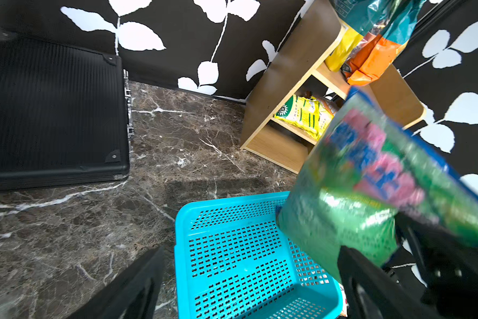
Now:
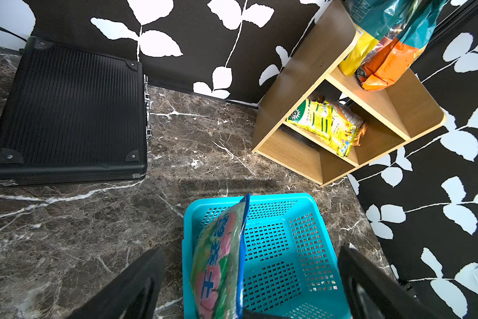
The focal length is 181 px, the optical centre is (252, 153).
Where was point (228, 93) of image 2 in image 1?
[214, 89]
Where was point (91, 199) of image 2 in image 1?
[68, 204]
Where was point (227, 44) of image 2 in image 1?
[212, 38]
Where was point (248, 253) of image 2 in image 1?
[241, 253]
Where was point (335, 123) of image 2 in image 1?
[322, 118]
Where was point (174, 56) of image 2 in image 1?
[156, 50]
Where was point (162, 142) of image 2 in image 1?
[146, 141]
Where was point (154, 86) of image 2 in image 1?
[135, 81]
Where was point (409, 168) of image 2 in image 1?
hidden
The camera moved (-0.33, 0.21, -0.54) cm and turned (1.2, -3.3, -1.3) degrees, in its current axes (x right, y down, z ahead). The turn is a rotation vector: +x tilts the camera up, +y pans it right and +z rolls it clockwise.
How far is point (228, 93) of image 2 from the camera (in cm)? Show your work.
In image 1: (214, 89)
Lens distortion: small
With the camera's turn undone = (214, 89) rotated by (-1.2, 3.3, 1.3) degrees = (226, 93)
Shift in x = 226 - 228 = -2 px, too small to triangulate
Estimated depth ≈ 67.4 cm
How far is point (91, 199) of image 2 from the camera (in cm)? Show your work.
In image 1: (68, 204)
Lens distortion: small
With the camera's turn undone = (68, 204) rotated by (-1.2, 3.3, 1.3) degrees = (86, 201)
Shift in x = 86 - 91 = -5 px, too small to triangulate
Estimated depth ≈ 34.0 cm
